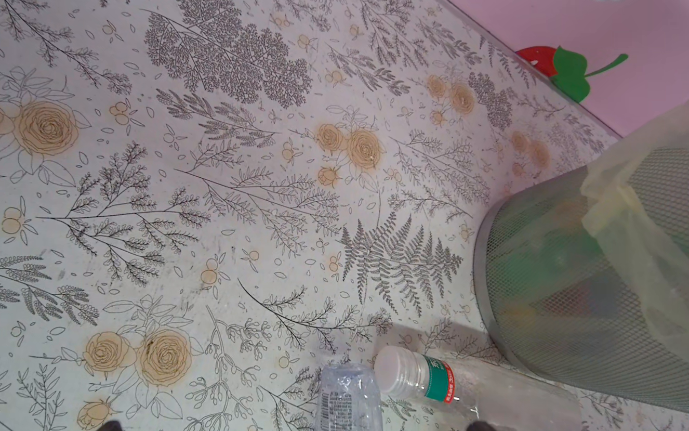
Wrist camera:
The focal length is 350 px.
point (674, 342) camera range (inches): 9.6
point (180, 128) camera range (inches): 11.2
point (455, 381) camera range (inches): 12.2
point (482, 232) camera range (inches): 16.5
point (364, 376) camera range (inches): 10.6
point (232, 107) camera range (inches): 12.3
